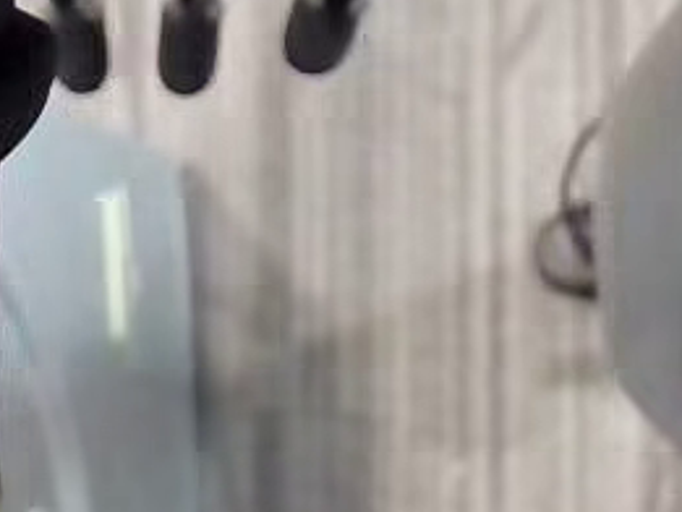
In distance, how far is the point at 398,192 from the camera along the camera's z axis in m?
0.619

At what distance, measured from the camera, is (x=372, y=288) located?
0.625 meters

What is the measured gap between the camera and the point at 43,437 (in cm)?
39.6

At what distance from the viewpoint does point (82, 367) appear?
17.01 inches

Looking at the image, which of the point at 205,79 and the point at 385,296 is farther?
the point at 385,296

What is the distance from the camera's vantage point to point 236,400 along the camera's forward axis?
2.141 ft

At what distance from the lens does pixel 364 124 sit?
2.052ft

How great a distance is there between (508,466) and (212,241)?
262 mm

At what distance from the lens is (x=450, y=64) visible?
0.608 metres

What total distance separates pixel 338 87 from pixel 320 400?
9.67 inches

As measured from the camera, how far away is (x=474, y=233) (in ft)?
1.985

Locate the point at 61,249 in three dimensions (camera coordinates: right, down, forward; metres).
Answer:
(-0.152, -0.003, 0.417)

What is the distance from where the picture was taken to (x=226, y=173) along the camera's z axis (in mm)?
656

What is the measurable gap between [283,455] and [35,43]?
614mm

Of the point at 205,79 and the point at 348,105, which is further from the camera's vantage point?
the point at 348,105

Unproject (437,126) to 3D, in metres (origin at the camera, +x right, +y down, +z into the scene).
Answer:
(0.069, -0.097, 0.611)

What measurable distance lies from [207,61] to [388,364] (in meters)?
0.472

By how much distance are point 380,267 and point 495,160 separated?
114 millimetres

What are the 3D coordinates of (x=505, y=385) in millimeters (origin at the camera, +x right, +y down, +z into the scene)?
(110, 88, 601)

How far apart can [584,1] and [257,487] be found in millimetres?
436
